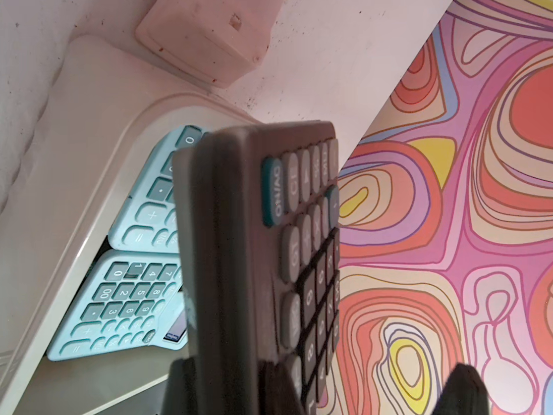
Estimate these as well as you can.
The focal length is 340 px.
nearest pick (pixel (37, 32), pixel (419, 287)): pixel (37, 32)
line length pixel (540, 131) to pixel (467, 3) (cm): 27.6
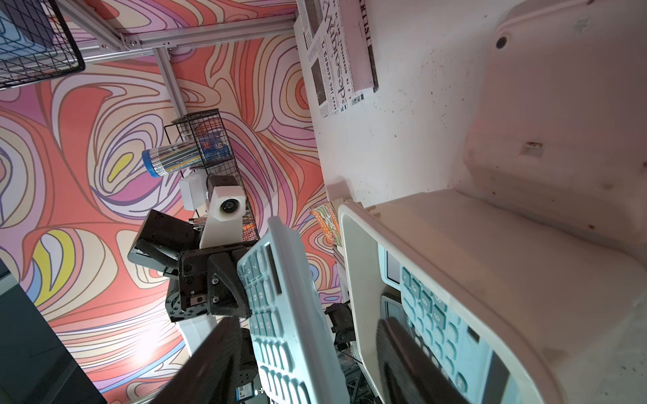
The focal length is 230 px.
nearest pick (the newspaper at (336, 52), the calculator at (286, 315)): calculator
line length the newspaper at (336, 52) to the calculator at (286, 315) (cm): 39.5
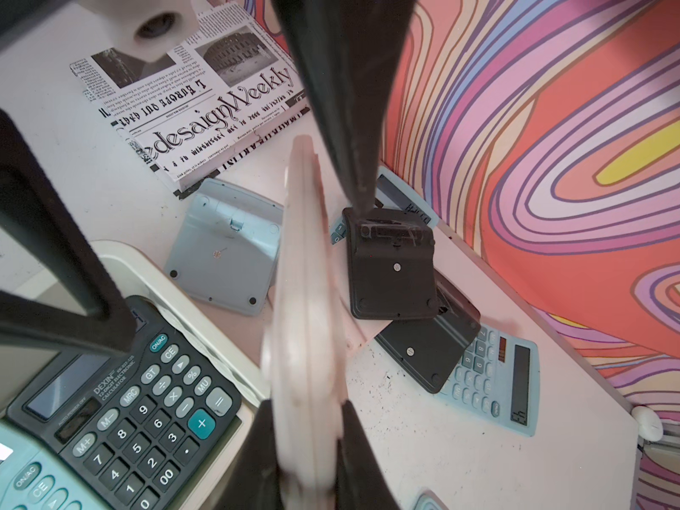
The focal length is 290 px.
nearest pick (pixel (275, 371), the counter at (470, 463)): pixel (275, 371)
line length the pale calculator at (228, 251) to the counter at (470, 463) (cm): 40.3
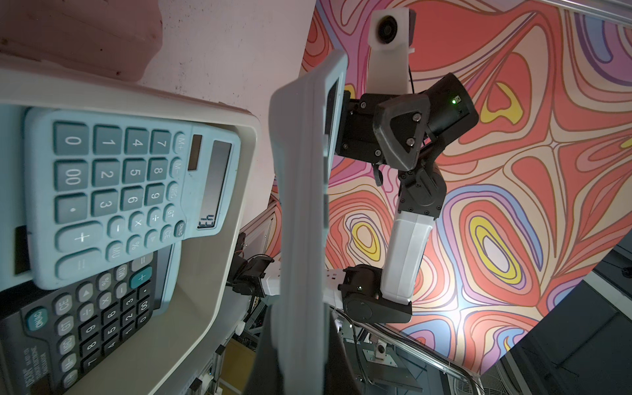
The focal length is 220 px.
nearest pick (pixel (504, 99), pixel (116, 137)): pixel (116, 137)
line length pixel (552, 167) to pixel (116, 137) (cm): 84.3
